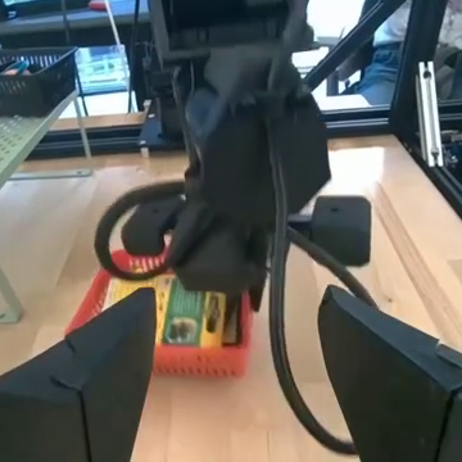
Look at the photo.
1. Which way must you shift to be aligned with the red basket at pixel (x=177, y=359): left or right?
Left
2. What is the depth gap between the gripper fingertips and the red basket, along the approach direction only, in m?
About 0.187 m
